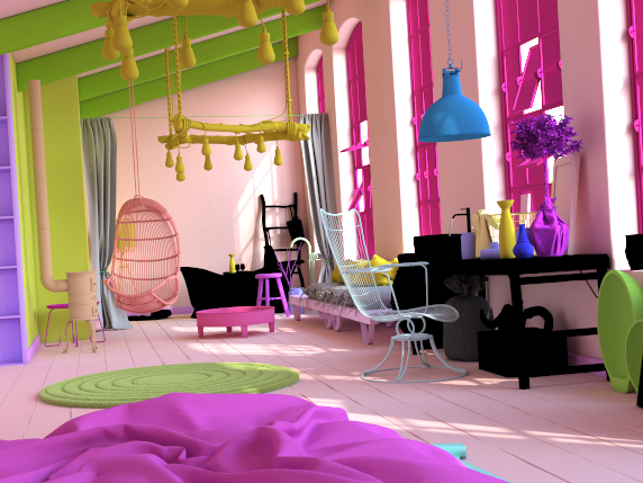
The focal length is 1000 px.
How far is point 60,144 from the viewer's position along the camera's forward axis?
37.8ft

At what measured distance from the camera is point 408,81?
35.5 ft

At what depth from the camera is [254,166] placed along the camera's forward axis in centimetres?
1532

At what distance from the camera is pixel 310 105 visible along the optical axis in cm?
1505

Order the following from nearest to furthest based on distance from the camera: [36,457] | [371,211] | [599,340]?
[36,457] → [599,340] → [371,211]

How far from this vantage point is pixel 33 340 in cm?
1047

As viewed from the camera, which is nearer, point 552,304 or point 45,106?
point 552,304

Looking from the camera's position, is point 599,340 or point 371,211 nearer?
point 599,340

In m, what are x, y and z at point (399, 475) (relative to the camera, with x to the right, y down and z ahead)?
(0.20, 0.61, 2.61)

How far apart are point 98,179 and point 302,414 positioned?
33.5 feet

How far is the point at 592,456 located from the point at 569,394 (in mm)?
1650

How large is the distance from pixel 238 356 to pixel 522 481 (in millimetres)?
5190

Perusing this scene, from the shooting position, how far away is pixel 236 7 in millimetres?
5738

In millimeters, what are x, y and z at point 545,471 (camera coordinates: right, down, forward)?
(934, 958, 4206)

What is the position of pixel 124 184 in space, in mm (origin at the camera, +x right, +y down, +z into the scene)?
(-2969, -863, 14870)

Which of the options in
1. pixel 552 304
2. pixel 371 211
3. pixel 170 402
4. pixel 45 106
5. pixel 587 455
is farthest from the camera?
pixel 371 211

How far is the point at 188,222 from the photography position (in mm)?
15080

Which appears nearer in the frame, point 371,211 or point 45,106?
point 45,106

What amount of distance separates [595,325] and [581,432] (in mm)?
1947

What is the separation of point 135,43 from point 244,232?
16.4ft

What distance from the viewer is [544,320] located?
718 cm

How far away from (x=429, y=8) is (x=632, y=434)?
5.65 metres

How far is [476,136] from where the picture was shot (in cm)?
753
